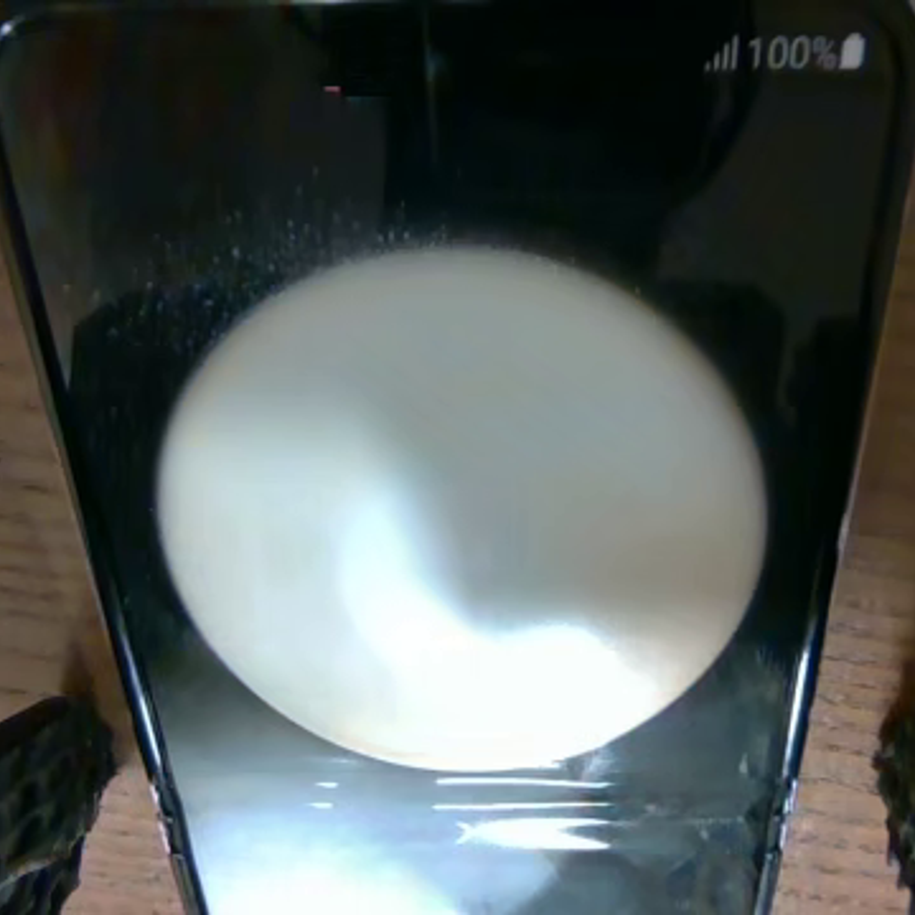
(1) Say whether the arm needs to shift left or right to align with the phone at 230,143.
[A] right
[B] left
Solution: [B]
